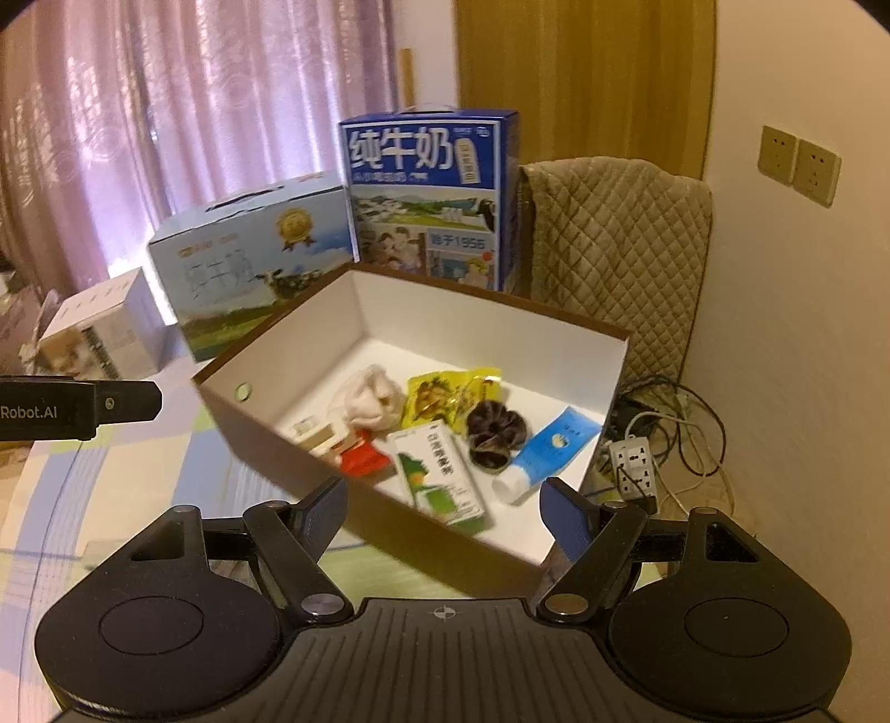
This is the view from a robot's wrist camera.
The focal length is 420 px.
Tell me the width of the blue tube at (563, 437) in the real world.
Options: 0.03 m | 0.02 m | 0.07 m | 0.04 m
0.04 m
